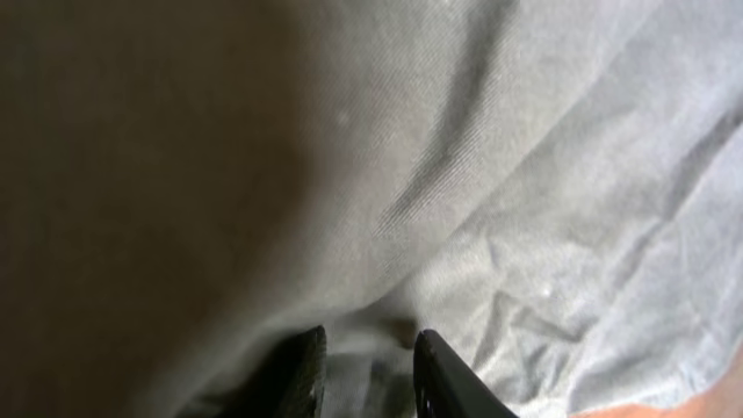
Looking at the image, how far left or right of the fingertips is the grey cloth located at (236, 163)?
Left by 1.0 inches.
